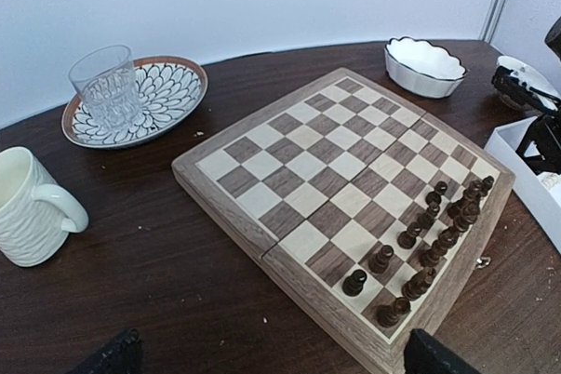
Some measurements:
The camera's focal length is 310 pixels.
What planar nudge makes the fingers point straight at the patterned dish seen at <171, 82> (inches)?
6.1 inches left, then 2.1 inches up
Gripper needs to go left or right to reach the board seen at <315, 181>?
Right
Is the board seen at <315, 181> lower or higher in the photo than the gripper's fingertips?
Higher
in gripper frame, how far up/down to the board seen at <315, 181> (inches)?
1.2 inches down
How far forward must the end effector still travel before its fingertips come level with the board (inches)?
8.3 inches
